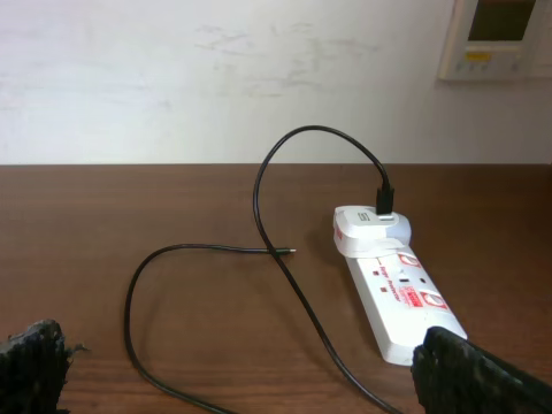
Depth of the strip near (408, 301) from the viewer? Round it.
Around 33 cm
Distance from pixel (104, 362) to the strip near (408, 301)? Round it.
Around 25 cm
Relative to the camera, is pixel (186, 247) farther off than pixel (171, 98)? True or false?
False
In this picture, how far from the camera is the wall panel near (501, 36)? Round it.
Around 56 cm
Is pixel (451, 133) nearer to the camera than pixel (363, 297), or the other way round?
Pixel (363, 297)
